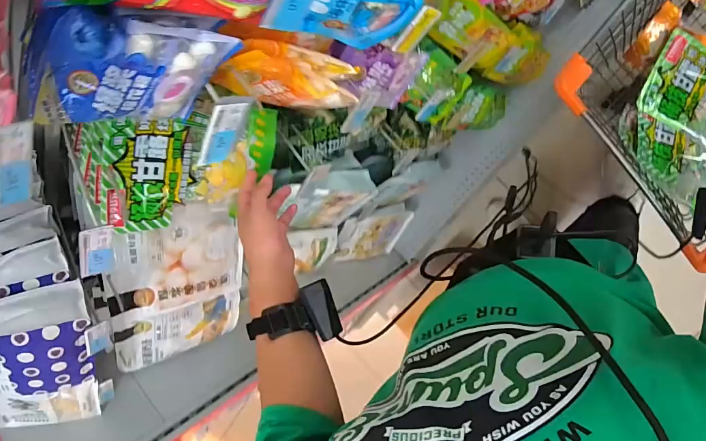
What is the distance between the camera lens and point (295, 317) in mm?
476

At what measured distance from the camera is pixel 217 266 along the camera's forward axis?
730 millimetres

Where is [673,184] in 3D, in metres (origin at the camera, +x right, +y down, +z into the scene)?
(0.595, -0.076, 0.619)

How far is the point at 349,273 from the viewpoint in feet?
4.33

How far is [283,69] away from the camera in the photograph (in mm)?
512

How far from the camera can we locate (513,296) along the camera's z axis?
15.12 inches

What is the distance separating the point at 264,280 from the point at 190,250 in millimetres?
245

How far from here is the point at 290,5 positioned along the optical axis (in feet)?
1.14

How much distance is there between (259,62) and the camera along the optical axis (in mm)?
503

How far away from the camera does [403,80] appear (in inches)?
30.92

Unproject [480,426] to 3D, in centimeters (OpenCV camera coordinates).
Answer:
(8.2, 14.1, 25.1)

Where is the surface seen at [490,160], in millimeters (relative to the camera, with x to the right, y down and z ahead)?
(429, -192, 1261)

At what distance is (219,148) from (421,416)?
0.34 m

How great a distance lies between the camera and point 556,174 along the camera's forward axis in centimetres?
119.2

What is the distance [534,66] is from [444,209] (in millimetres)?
563
